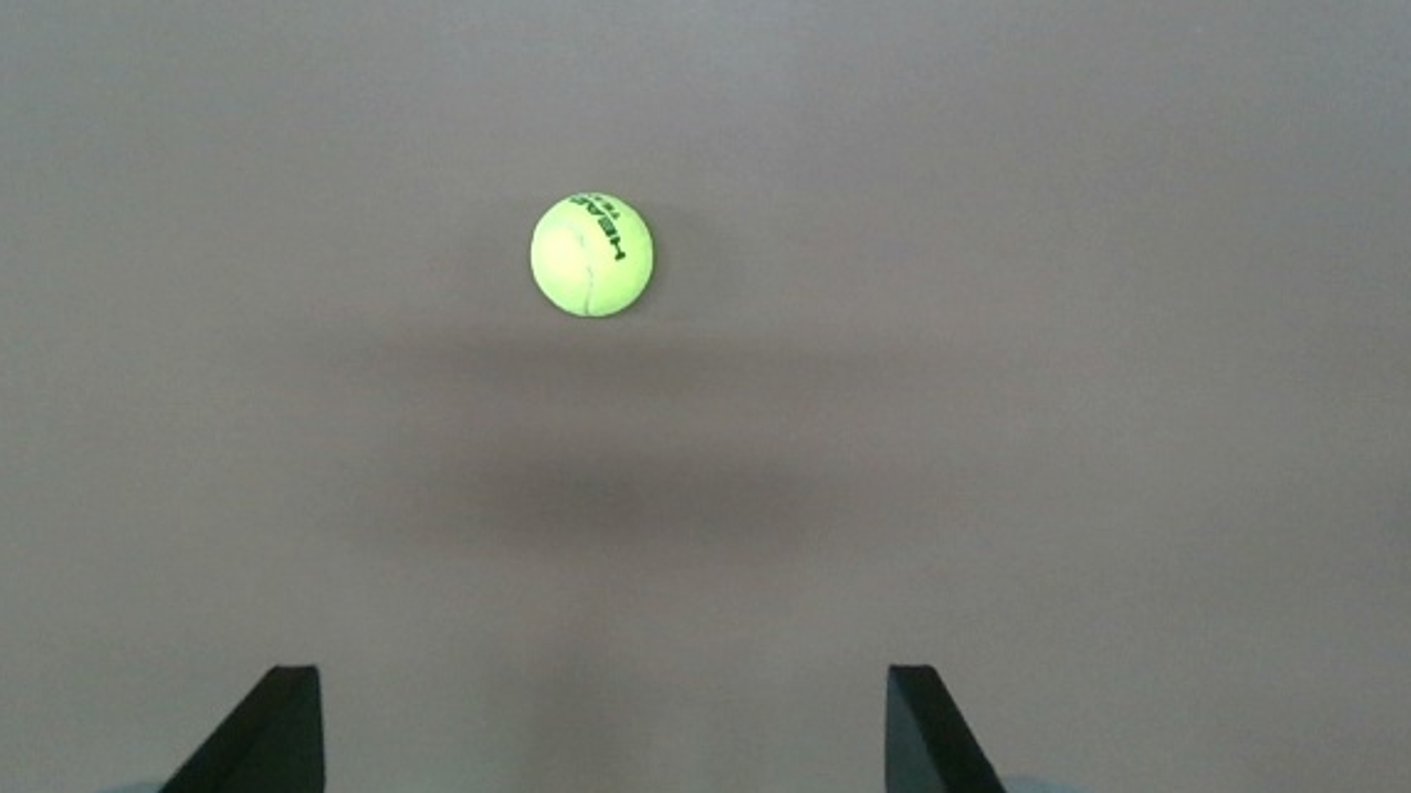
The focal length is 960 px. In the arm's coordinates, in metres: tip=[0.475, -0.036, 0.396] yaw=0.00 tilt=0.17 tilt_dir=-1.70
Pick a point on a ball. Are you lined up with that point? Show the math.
Ball: at (594, 255)
Going straight down, the gripper lands at: (664, 250)
Offset right in the image ~ -0.035 m
Offset up in the image ~ 0.008 m
Image right, in the arm's axes = (cos(yaw), sin(yaw)) = (cos(0.00), sin(0.00)) = (1.000, 0.000)
Image up, in the arm's axes = (-sin(yaw), cos(yaw)) = (0.000, 1.000)
Move = offset right * image right + offset up * image up = -0.035 * (1.000, 0.000) + 0.008 * (0.000, 1.000) = (-0.035, 0.008) m
Target = tip + move = (0.475, -0.036) + (-0.035, 0.008) = (0.440, -0.028) m
Length of the move = sqrt((-0.035)**2 + 0.008**2) = 0.036 m
Lined up (within 0.02 m)? 0.036 >= 0.02, so no
